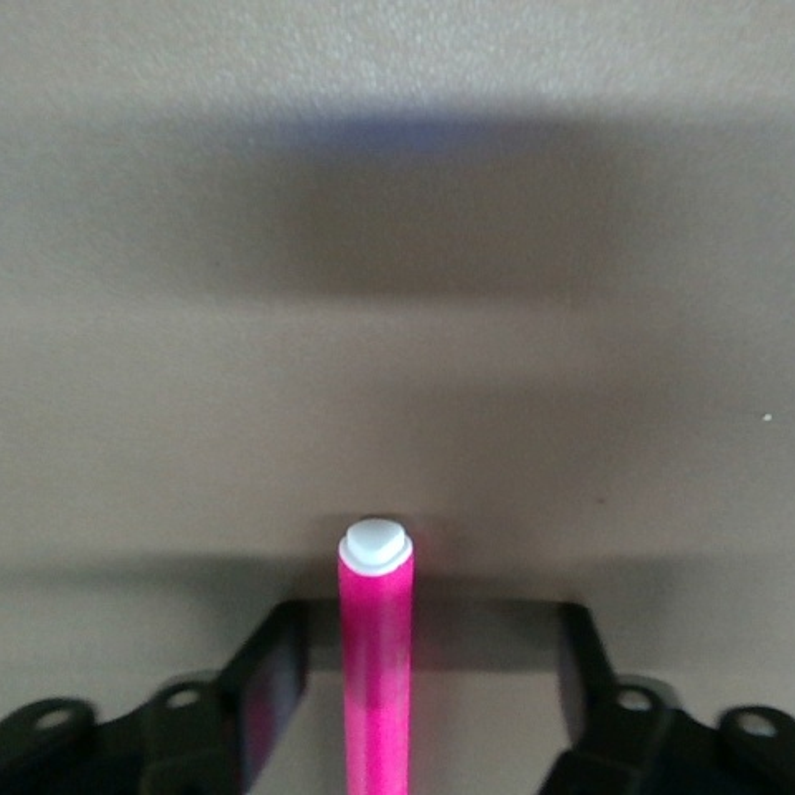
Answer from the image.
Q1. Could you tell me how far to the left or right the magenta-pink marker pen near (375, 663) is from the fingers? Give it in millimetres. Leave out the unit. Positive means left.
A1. 12

